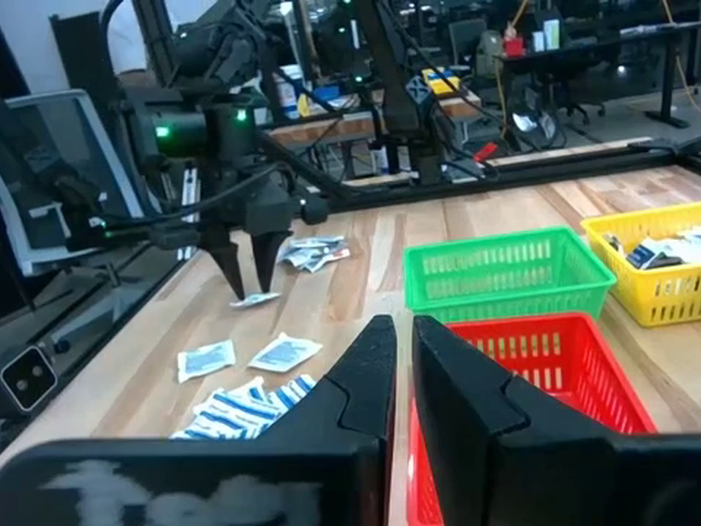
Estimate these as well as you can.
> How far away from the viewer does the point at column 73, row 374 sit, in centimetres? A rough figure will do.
It's roughly 45 centimetres from the lens.
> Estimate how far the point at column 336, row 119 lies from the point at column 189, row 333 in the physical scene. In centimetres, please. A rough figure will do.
About 138 centimetres, straight-line.
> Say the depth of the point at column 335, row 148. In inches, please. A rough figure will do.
It's roughly 68 inches from the lens.
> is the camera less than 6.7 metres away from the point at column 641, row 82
Yes
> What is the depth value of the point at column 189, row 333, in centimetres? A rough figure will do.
I'd say 49 centimetres.
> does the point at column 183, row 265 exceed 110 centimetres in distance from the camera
No
